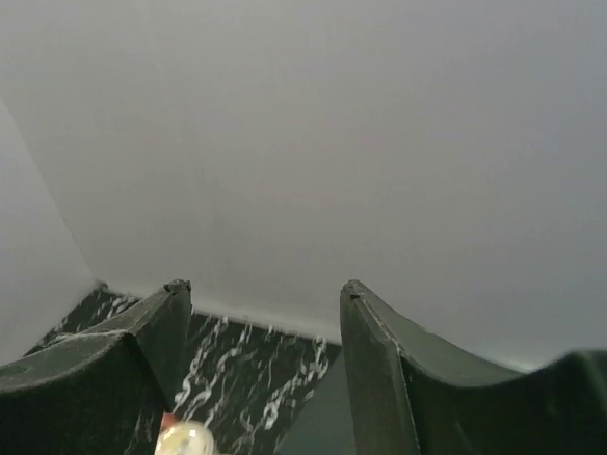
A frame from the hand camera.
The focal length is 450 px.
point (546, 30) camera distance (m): 0.500
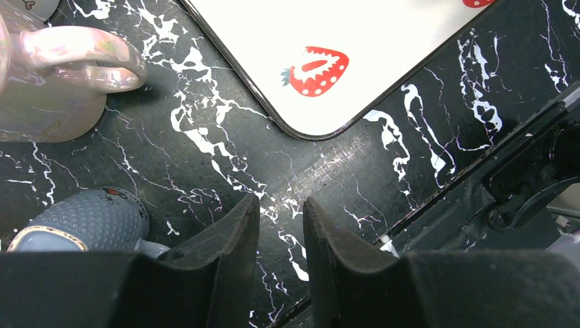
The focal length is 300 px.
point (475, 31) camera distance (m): 0.302
